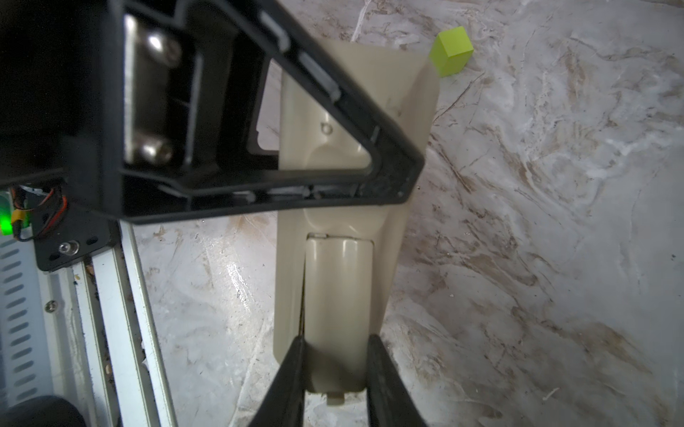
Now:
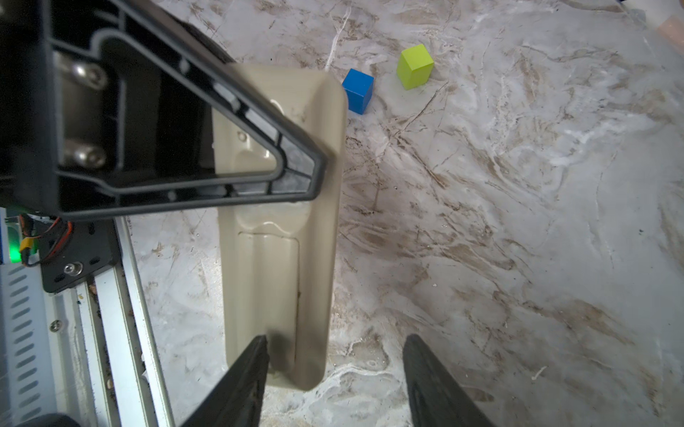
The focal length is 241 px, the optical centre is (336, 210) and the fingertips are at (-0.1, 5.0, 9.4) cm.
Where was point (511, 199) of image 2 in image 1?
[540, 210]
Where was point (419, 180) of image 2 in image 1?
[444, 181]
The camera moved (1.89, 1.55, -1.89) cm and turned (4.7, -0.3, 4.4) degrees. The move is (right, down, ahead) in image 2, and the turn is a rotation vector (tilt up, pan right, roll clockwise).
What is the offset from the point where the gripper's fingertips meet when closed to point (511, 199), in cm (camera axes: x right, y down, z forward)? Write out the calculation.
In image 1: (540, 210)
Lens distortion: small
Corrected for the turn = (540, 210) rotated by (-4.7, 0.3, -4.4) degrees = (542, 214)
Disparity in x = 542 − 511 = 31 px
Pixels from centre = 542 − 336 = 206 px
Depth = (focal length × move right − pixels from centre × move ahead) ÷ disparity = (241 × 1.89 − 206 × (-1.89)) ÷ 31 = (455.49 − (-389.34)) ÷ 31 = 844.83 ÷ 31 = 27.3 cm
Right of the camera = (x − centre x) × depth ÷ focal length = (511 − 336) × 27.3 ÷ 241 = 19.8 cm
Down from the camera = (y − centre y) × depth ÷ focal length = (199 − 210) × 27.3 ÷ 241 = -1.2 cm
Offset = (right, down, depth) − fingertips = (19.8, -1.2, 27.3) − (-0.1, 5.0, 9.4) = (19.9, -6.2, 17.9) cm
Between the fingers? no
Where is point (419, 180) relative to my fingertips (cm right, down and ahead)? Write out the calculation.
In image 1: (444, 181)
Lens distortion: small
Corrected for the turn = (444, 181) rotated by (-4.7, 0.3, -4.4) degrees = (443, 193)
Disparity in x = 443 − 419 = 24 px
Pixels from centre = 443 − 336 = 107 px
Depth = (focal length × move right − pixels from centre × move ahead) ÷ disparity = (241 × 1.89 − 107 × (-1.89)) ÷ 24 = (455.49 − (-202.23)) ÷ 24 = 657.72 ÷ 24 = 27.4 cm
Right of the camera ≈ 9.5 cm
Down from the camera ≈ -3.2 cm
Offset = (right, down, depth) − fingertips = (9.5, -3.2, 27.4) − (-0.1, 5.0, 9.4) = (9.6, -8.2, 18.0) cm
Between the fingers? no
